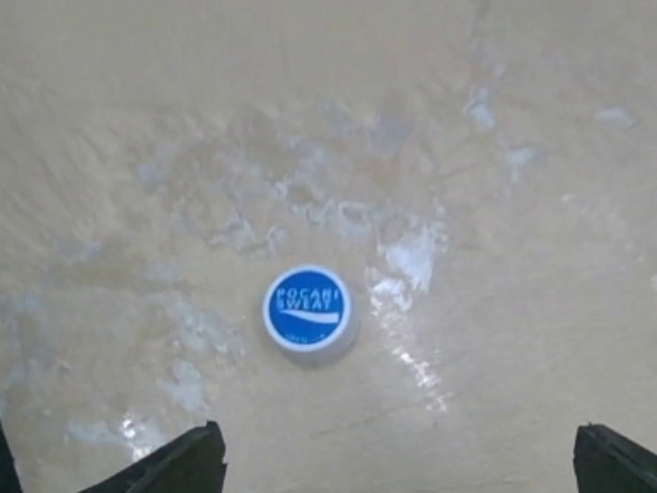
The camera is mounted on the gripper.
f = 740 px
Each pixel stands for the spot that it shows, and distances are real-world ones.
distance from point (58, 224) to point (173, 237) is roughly 0.044m
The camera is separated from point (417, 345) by 0.246m.
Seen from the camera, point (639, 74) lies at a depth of 0.264m.
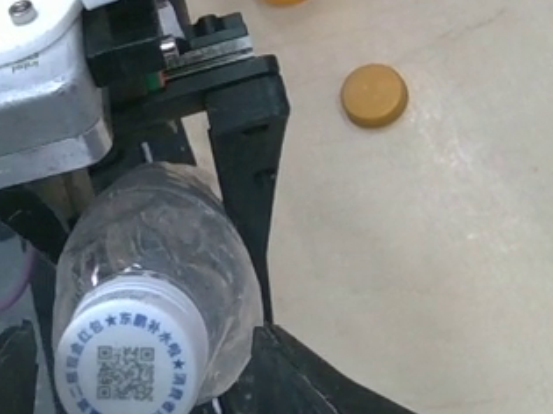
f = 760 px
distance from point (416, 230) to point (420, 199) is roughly 0.019m
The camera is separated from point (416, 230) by 0.467m.
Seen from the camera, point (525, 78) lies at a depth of 0.470m.
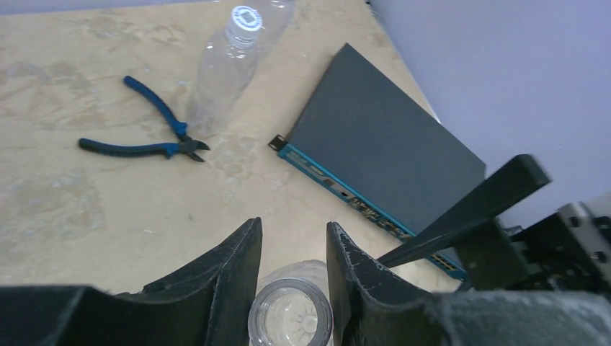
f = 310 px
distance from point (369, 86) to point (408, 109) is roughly 0.105m
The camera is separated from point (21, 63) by 0.378m.
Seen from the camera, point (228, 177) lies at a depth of 0.462m.
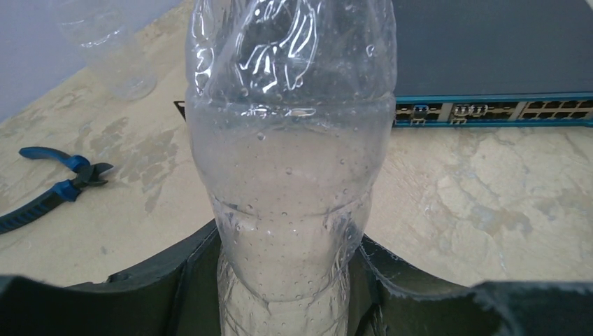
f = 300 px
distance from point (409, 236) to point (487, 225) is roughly 0.067m
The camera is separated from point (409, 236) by 0.263m.
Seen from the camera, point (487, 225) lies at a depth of 0.259m.
